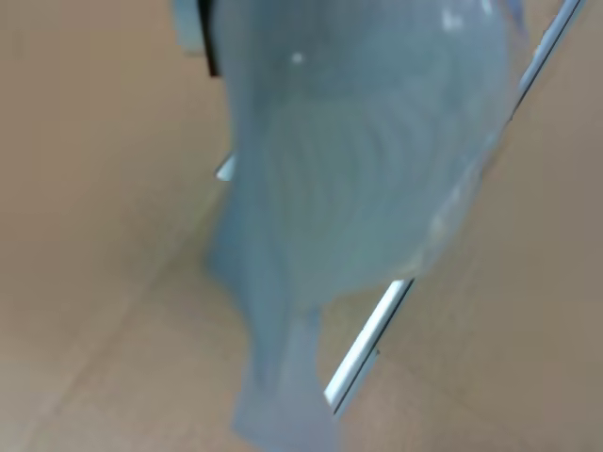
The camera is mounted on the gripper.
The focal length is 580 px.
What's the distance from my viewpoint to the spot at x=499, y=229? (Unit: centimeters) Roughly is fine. 22 centimeters
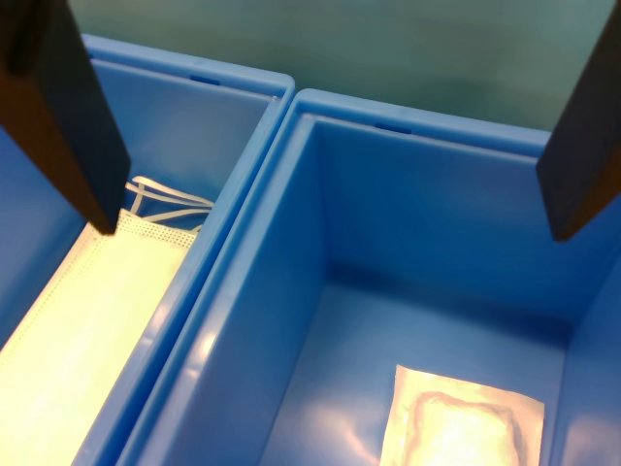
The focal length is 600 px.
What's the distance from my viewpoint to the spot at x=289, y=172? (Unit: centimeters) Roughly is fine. 24 centimeters
